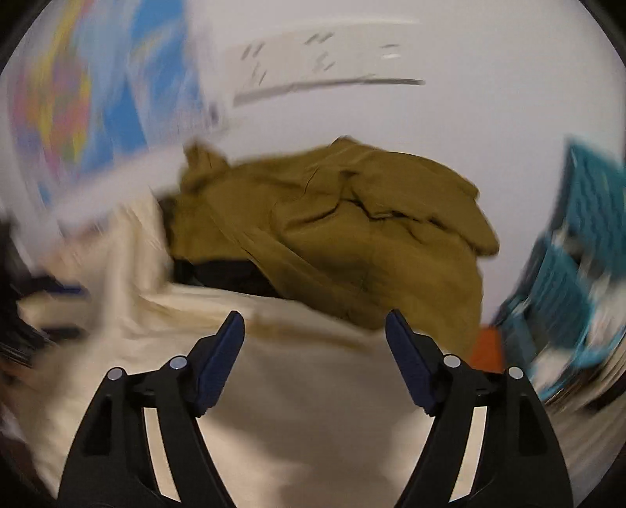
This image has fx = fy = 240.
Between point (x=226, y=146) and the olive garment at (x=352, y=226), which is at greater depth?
point (x=226, y=146)

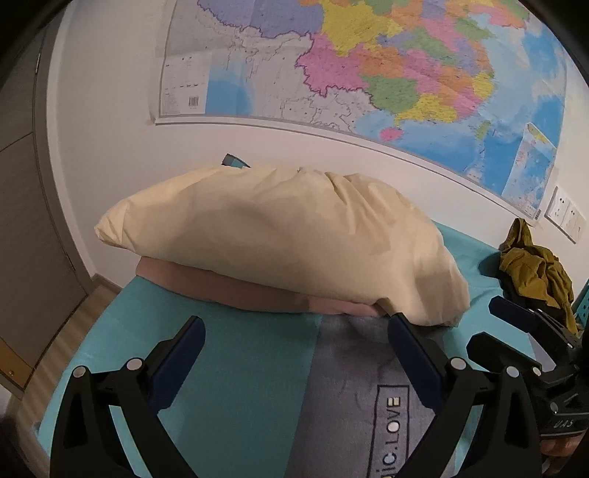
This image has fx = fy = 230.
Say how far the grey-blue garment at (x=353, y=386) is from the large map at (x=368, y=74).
428mm

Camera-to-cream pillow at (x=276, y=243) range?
213mm

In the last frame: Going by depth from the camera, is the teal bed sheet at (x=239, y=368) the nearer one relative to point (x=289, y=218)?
yes

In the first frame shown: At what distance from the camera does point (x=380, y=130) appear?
322mm

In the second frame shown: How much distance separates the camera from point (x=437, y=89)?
253mm

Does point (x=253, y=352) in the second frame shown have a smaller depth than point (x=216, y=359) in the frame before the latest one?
no

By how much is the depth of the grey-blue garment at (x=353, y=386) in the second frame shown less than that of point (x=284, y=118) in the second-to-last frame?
151mm

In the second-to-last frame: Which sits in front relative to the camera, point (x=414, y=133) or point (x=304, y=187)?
point (x=304, y=187)

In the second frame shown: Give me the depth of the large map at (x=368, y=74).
270mm

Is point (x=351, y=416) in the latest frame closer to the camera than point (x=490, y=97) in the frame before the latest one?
yes

